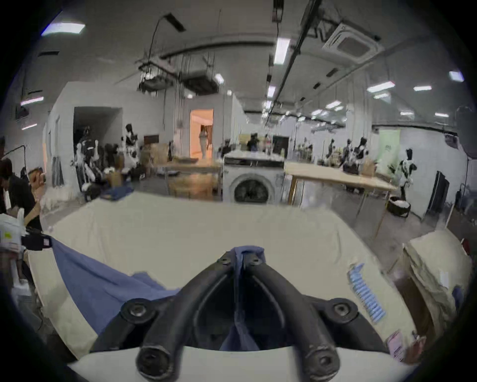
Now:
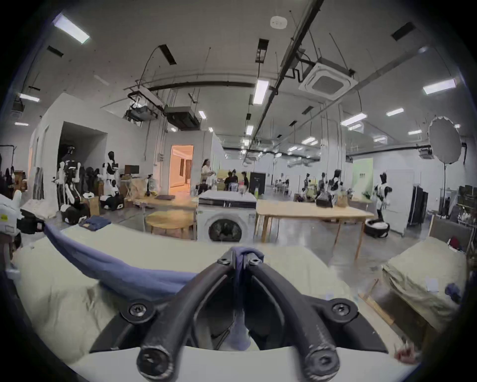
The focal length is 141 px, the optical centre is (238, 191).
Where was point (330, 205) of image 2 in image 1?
[356, 172]
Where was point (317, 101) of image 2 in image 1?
[342, 63]
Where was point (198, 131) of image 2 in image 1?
[217, 95]
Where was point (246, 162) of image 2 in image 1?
[268, 125]
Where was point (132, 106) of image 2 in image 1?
[144, 78]
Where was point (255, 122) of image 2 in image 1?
[277, 84]
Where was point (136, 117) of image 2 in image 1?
[150, 88]
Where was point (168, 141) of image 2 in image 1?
[187, 107]
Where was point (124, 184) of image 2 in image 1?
[145, 155]
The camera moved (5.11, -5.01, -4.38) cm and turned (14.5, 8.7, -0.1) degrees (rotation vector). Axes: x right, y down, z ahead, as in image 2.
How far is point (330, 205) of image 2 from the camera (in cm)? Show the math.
In image 1: (356, 172)
Lens distortion: too large to triangulate
Depth by eye ≈ 182.4 cm
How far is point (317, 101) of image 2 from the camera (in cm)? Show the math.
In image 1: (342, 63)
Lens distortion: too large to triangulate
Depth by eye ≈ 513.8 cm
